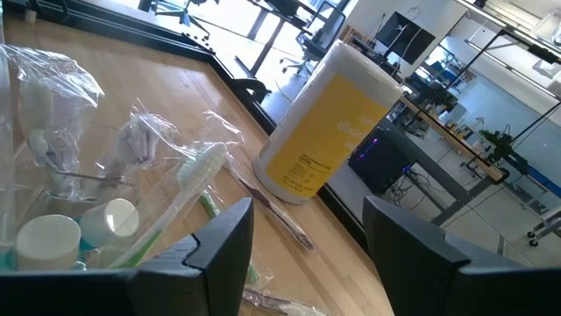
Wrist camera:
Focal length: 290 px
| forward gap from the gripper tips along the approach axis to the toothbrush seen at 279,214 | 0.23 meters |
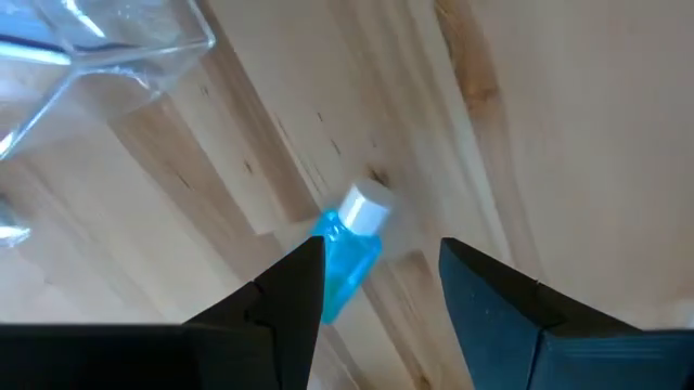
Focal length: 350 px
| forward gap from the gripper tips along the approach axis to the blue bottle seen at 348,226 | 0.07 meters |
